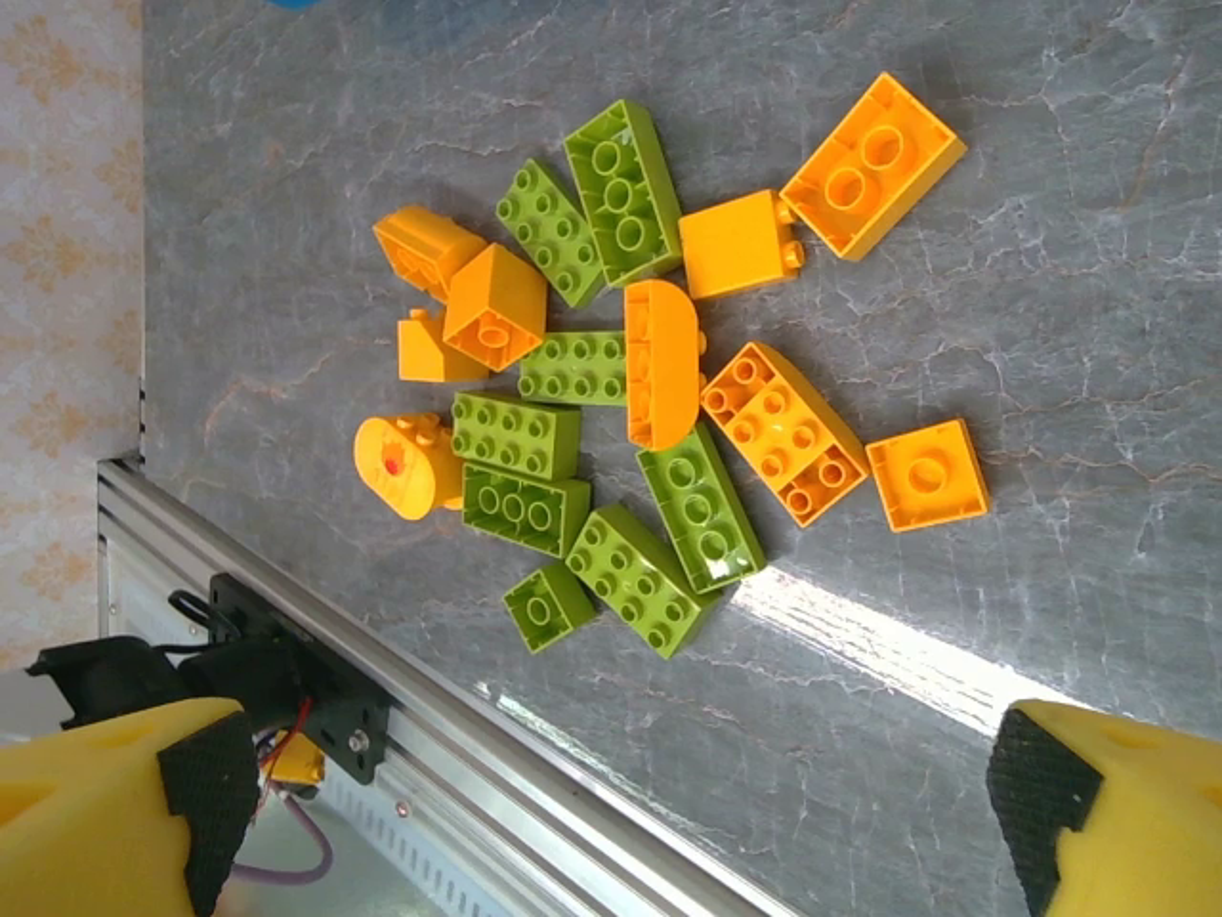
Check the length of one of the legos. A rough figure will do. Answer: approximately 6 centimetres
